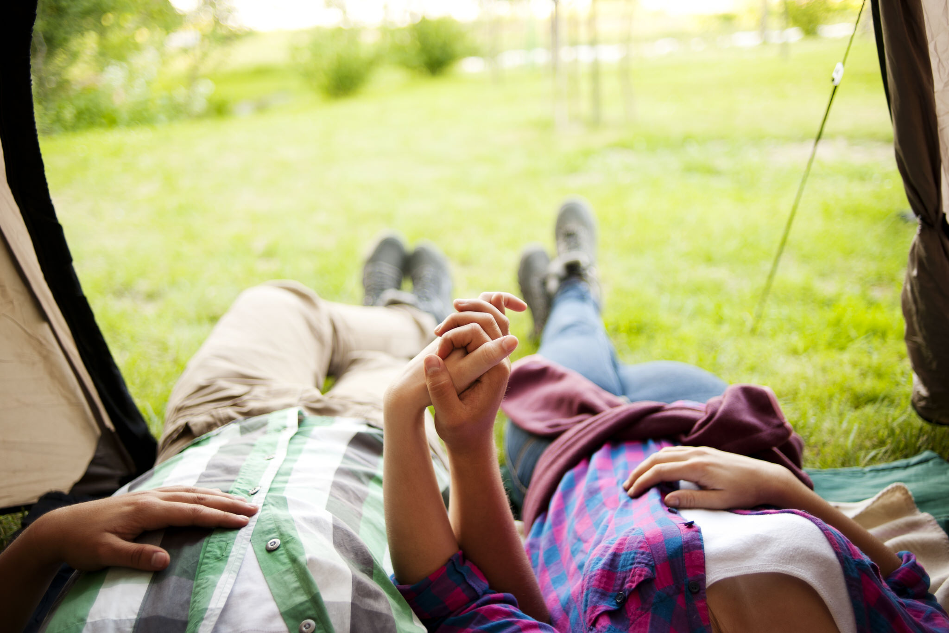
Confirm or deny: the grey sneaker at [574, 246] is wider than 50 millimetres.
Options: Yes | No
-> Yes
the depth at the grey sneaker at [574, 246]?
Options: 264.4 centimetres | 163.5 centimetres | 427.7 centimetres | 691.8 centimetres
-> 163.5 centimetres
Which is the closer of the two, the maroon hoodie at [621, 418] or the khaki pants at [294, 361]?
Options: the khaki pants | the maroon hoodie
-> the maroon hoodie
